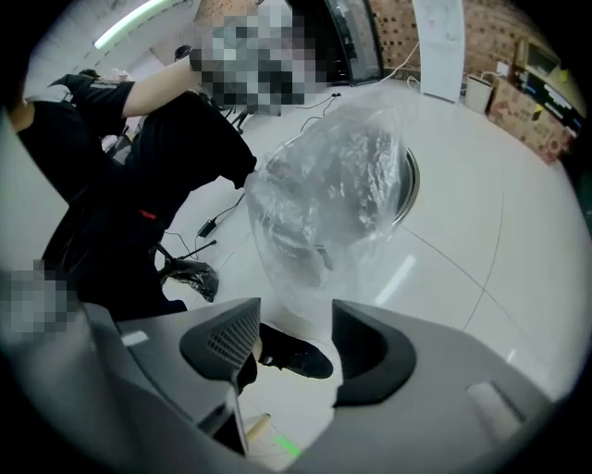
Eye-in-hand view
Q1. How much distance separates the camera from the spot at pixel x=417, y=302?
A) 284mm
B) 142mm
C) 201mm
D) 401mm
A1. A) 284mm

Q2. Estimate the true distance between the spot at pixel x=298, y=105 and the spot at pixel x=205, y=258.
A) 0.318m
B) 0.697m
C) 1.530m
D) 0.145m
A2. C) 1.530m

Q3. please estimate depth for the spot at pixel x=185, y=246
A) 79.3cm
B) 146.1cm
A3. A) 79.3cm

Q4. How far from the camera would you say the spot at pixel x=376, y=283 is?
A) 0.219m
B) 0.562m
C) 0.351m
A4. C) 0.351m

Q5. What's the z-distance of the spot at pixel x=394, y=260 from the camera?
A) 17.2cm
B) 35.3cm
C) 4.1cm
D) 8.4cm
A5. B) 35.3cm

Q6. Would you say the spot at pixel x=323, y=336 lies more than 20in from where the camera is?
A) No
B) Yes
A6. A) No

